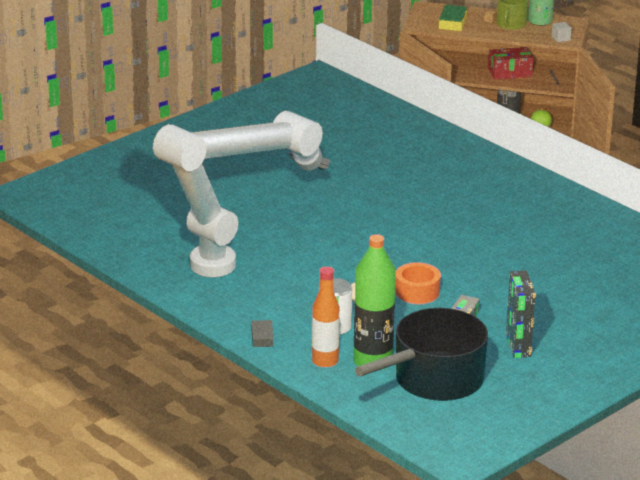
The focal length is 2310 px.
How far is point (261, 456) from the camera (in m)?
6.329
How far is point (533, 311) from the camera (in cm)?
507.2
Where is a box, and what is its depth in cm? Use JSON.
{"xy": [520, 314], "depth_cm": 507.2}
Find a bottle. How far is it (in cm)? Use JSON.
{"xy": [374, 304], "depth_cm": 499.1}
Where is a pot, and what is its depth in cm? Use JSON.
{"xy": [437, 354], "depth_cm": 513.0}
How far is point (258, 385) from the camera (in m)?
6.631
